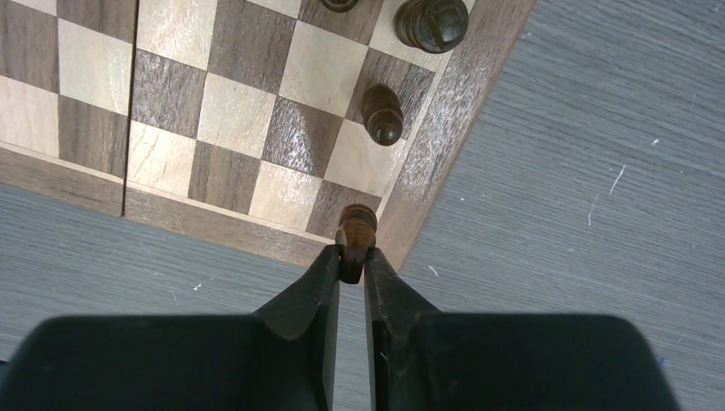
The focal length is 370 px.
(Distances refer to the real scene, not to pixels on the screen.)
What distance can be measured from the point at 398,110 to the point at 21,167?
0.580 feet

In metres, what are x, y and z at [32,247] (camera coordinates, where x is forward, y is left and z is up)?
(0.222, 0.197, -0.022)

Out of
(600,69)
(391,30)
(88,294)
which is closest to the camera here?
(391,30)

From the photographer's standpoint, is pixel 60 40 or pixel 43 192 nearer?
pixel 60 40

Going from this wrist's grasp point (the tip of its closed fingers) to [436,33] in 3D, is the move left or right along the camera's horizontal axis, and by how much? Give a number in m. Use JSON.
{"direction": "right", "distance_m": 0.024}

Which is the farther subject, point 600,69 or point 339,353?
point 339,353

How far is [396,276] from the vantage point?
0.108 meters

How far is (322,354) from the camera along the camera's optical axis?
7.8 cm

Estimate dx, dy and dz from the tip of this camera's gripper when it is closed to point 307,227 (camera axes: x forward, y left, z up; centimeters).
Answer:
(3.8, 2.3, 0.9)

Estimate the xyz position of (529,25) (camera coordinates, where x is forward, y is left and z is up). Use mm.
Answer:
(167, -78, 84)

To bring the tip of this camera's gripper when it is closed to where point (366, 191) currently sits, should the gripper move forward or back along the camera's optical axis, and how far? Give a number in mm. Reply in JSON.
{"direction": "forward", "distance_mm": 29}

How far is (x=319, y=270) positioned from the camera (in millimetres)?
113

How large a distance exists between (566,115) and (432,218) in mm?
87

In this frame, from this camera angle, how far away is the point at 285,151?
6.62 inches

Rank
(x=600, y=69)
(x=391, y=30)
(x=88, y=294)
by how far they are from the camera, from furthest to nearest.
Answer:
(x=88, y=294)
(x=600, y=69)
(x=391, y=30)

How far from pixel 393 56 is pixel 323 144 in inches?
1.87

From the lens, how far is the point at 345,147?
6.60 inches

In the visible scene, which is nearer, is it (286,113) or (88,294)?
(286,113)

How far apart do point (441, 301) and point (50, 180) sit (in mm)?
225

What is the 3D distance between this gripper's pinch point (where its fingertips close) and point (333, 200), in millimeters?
40

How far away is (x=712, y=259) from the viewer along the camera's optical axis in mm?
228

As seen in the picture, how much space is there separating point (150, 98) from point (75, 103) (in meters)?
0.033

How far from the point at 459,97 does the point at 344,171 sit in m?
0.060

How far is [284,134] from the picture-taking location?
0.165m

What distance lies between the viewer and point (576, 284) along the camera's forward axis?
0.778 ft

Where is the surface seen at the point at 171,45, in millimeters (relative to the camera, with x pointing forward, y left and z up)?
(147, 75, 66)

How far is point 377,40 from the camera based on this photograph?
0.147 meters
